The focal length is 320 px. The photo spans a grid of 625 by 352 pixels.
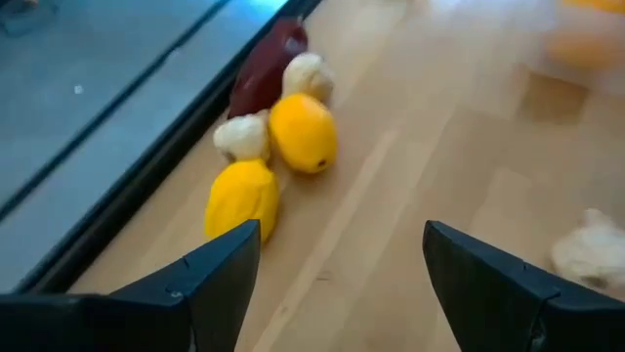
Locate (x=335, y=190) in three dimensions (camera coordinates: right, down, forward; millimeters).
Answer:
(16, 9, 255)

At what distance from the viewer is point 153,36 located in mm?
1808

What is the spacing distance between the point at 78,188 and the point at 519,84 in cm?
148.6

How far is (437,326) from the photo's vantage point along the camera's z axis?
0.202 metres

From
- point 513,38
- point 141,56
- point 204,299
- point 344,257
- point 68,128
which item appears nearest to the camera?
point 204,299

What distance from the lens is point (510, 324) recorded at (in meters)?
0.065

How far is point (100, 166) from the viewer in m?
1.269

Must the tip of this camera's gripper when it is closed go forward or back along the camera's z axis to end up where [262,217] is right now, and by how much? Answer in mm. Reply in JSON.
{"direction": "forward", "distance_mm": 105}

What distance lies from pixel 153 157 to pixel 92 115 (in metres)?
1.631

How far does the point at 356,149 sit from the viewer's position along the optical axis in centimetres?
27.1

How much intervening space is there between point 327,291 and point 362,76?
0.204m

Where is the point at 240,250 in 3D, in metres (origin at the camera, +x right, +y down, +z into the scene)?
(-0.020, 0.019, 0.085)

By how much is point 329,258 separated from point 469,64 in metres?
0.230

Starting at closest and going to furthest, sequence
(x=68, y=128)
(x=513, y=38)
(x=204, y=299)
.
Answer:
(x=204, y=299), (x=513, y=38), (x=68, y=128)

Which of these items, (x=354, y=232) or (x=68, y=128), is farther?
(x=68, y=128)

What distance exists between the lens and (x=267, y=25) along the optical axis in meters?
0.333

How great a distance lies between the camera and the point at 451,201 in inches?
9.44

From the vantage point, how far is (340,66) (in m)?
0.320

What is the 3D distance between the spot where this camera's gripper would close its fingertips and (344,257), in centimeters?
12.6

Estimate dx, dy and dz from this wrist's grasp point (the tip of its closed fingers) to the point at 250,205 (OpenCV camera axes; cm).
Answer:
(-5.3, -0.1, 10.1)

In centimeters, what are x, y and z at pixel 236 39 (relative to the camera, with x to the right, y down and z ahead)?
(-41.2, -73.1, 165.2)

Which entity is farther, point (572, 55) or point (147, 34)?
point (147, 34)

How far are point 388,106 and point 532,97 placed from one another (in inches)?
4.96

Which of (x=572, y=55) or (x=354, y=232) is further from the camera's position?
(x=572, y=55)

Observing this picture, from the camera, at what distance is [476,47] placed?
1.024 feet

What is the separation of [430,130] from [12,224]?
1606 millimetres

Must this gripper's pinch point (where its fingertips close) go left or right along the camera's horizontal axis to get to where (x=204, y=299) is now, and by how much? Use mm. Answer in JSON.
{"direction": "left", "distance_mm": 33}
